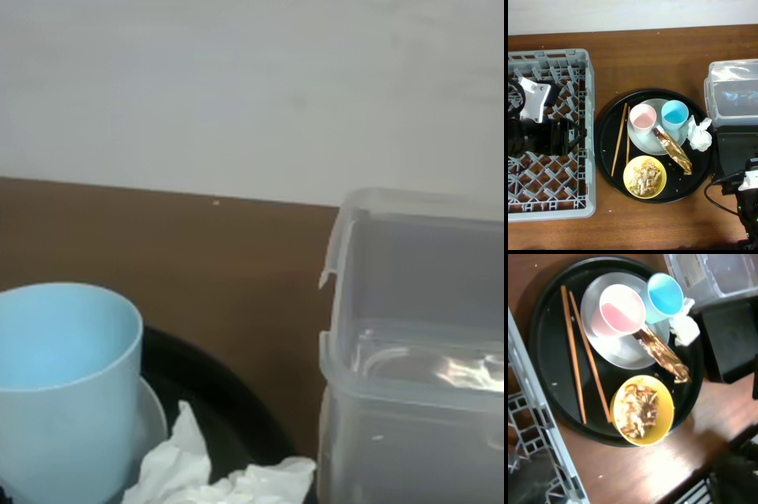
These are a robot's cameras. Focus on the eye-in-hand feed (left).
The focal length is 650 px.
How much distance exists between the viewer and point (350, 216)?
1.156ft

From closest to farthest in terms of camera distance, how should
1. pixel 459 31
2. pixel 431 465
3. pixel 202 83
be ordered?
pixel 431 465, pixel 459 31, pixel 202 83

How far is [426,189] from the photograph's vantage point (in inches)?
23.72

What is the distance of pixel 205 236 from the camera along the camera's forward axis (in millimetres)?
563

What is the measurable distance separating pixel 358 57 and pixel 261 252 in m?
0.188

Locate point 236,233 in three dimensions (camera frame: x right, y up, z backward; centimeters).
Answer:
(-1.2, 1.5, -56.7)

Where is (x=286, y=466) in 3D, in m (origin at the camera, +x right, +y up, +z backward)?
(0.015, -0.092, -0.274)

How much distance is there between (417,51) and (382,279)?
0.821 ft

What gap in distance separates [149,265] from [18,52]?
252 millimetres

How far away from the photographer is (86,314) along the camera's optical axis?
0.301 meters

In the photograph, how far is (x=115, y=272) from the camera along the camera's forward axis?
0.507 meters

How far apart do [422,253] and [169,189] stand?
330 mm

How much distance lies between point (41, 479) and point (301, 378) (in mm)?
166

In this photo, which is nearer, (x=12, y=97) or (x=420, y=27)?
(x=420, y=27)

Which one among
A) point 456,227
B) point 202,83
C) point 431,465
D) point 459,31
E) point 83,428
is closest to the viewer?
point 431,465

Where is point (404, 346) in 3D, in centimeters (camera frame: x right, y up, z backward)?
(9.8, -6.0, -40.5)

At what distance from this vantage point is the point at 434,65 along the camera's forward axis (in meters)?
0.550

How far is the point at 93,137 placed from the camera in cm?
64.1

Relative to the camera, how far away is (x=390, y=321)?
411 millimetres

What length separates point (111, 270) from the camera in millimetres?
510

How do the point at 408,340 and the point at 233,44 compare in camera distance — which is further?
the point at 233,44

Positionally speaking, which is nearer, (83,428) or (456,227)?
(83,428)

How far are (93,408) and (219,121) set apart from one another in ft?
1.305
